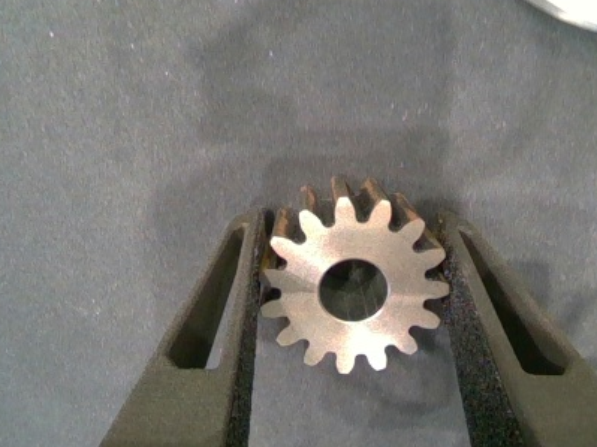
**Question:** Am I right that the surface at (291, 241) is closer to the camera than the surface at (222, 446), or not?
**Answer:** no

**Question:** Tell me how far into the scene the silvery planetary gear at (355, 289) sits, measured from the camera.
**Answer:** Approximately 4.7 inches.

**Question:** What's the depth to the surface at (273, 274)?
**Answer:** Close to 4.3 inches.

